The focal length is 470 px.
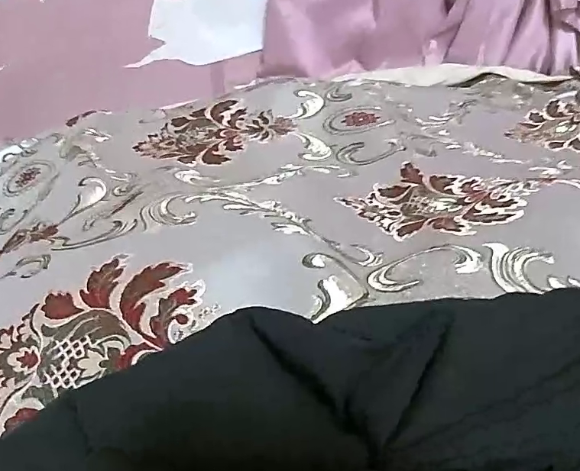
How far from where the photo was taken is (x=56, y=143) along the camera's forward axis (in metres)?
0.626

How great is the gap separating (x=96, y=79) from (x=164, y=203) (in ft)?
2.214

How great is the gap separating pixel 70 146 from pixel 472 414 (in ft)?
2.070

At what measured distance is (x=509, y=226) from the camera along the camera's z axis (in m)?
0.299

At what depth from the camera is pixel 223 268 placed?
0.277m

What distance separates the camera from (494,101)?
65.6cm

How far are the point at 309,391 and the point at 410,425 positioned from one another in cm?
3.7

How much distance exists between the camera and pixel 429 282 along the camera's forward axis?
0.263 metres

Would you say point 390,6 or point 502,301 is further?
point 390,6

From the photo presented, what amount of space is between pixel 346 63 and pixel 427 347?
821 mm

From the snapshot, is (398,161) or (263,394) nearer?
(263,394)

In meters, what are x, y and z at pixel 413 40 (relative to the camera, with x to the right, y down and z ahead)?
(0.212, -0.391, 0.844)

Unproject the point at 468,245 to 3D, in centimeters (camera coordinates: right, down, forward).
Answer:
(11.3, 0.4, 28.9)

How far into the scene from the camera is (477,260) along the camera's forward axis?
10.71 inches

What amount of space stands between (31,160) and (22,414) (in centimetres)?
52.1

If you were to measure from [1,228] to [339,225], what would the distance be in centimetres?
44.7

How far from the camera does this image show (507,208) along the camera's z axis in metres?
0.329

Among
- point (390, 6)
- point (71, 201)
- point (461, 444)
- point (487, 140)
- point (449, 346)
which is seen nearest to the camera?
point (461, 444)

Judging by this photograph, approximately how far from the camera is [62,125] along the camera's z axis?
0.681 meters

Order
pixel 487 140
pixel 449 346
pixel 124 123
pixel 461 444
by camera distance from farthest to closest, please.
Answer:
1. pixel 124 123
2. pixel 487 140
3. pixel 449 346
4. pixel 461 444

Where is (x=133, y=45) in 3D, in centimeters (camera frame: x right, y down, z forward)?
(-31.8, -39.0, 85.2)

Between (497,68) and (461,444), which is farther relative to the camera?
(497,68)

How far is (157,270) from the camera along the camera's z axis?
28.0 cm
